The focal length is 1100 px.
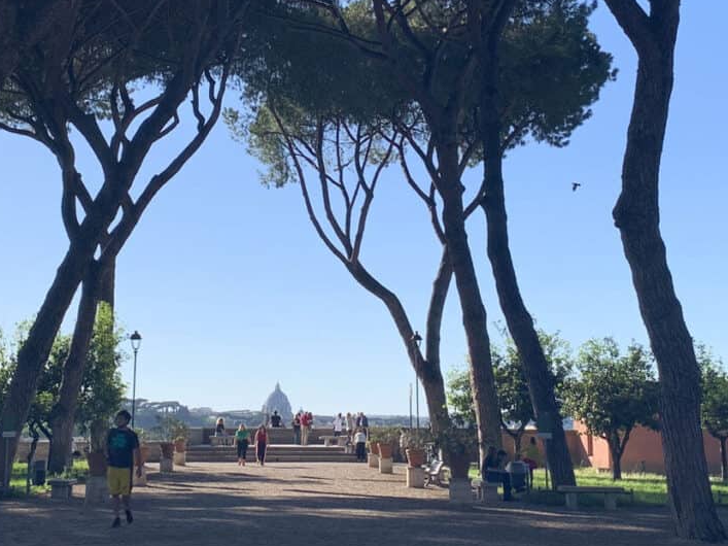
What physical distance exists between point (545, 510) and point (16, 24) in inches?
404

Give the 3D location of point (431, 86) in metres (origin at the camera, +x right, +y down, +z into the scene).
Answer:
(1.37, -3.80, 22.42)

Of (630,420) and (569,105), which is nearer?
(569,105)

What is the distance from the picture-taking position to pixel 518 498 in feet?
62.0

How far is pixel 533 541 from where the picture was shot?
1205 centimetres

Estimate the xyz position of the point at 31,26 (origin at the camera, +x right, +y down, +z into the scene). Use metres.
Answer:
(-4.32, -3.21, 14.05)

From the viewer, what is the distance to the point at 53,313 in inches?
722

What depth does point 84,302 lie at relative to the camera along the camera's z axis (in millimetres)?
21497

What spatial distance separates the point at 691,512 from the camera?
12.2m

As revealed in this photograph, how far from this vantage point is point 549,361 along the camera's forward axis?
33204 mm

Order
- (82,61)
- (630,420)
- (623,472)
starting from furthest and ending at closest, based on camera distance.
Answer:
(623,472)
(630,420)
(82,61)

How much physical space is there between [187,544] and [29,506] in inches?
243

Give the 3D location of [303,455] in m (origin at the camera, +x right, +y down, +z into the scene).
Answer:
(-2.15, 6.45, 38.78)

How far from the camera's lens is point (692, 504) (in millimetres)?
12234

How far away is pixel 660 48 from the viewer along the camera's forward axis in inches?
520

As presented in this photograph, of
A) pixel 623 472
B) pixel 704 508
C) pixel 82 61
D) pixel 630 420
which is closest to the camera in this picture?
pixel 704 508

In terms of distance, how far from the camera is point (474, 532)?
12.9 metres

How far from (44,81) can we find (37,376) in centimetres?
540

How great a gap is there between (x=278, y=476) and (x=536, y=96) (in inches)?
428

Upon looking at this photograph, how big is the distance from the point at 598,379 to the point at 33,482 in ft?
55.4

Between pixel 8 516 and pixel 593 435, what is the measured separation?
71.5 ft

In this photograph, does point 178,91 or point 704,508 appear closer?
point 704,508

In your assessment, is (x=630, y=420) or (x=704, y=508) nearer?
(x=704, y=508)
